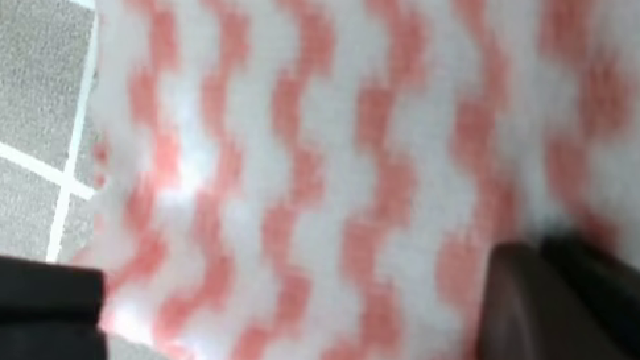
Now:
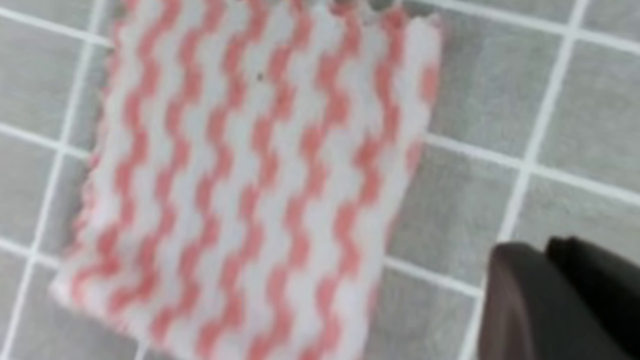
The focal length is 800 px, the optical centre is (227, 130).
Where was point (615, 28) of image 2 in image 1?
out of view
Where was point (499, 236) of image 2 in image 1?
out of view
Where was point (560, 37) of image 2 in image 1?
out of view
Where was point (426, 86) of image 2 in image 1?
out of view
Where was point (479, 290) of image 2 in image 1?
out of view
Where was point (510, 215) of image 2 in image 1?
out of view
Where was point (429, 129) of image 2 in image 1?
out of view
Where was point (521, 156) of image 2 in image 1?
out of view
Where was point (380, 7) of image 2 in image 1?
out of view
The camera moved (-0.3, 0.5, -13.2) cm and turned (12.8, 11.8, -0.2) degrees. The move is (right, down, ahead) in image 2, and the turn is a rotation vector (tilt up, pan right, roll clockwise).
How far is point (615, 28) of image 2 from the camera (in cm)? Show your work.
In image 1: out of view, so can't triangulate
Estimated depth ≈ 23.0 cm
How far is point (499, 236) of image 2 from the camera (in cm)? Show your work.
In image 1: out of view, so can't triangulate
Estimated depth ≈ 23.9 cm
